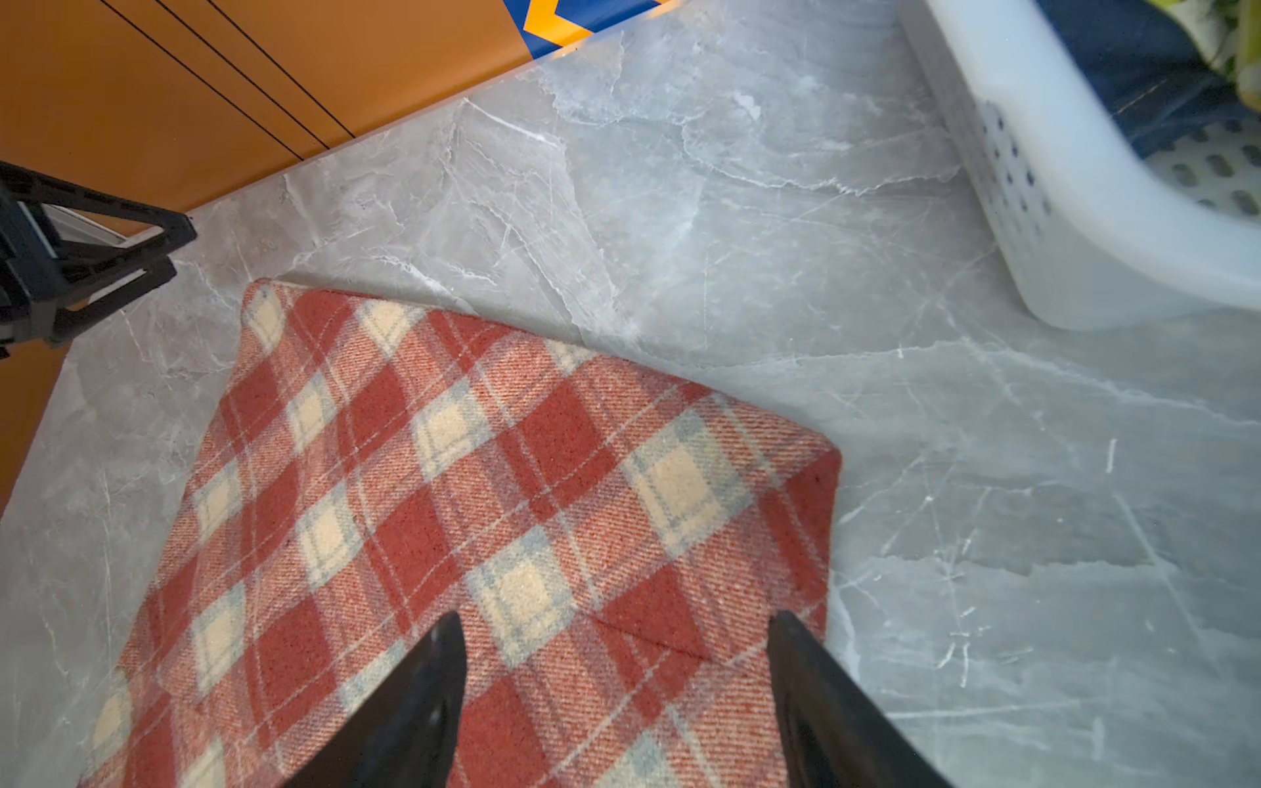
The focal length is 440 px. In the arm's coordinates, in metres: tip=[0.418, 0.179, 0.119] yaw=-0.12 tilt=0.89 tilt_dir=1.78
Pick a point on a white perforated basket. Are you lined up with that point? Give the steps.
White perforated basket: at (1114, 244)
Going straight down, the gripper lands at: (700, 597)
Error right in the picture ≈ 0.102 m
Error up in the picture ≈ 0.065 m
Picture right, in the arm's axes = (cos(yaw), sin(yaw)) = (cos(-0.12), sin(-0.12)) = (0.993, -0.120)
Picture up, in the arm's axes = (-sin(yaw), cos(yaw)) = (0.120, 0.993)
Move = error right * picture right + error up * picture up = 0.102 * (0.993, -0.120) + 0.065 * (0.120, 0.993) = (0.109, 0.052) m
New position = tip + move = (0.418, 0.179) + (0.109, 0.052) = (0.527, 0.231) m
Length of the move = sqrt(0.109^2 + 0.052^2) = 0.121 m
Lined up (within 0.02 m)? 0.121 >= 0.02, so no
